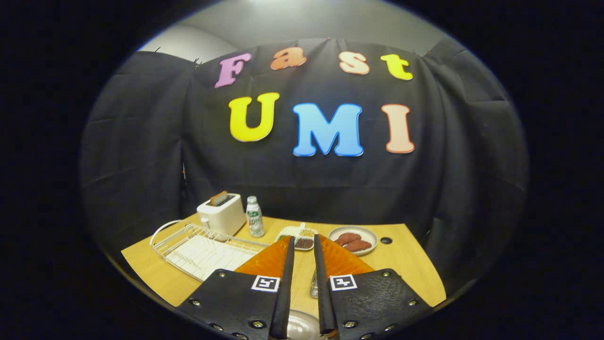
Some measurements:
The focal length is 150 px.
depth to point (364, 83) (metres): 0.683
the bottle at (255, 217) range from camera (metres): 0.570
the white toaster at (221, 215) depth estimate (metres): 0.503
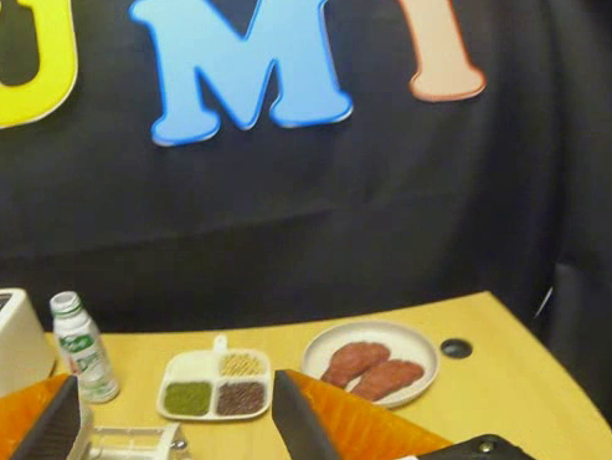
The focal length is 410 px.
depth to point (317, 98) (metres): 0.701
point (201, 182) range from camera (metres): 0.695
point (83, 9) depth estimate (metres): 0.534
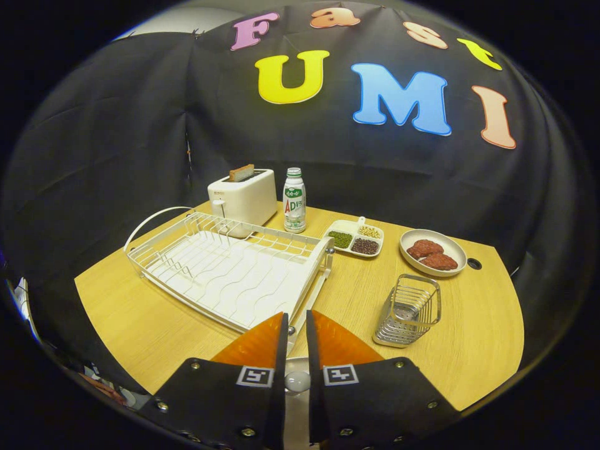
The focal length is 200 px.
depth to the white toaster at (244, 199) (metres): 0.494
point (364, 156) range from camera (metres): 0.673
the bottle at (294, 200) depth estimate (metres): 0.536
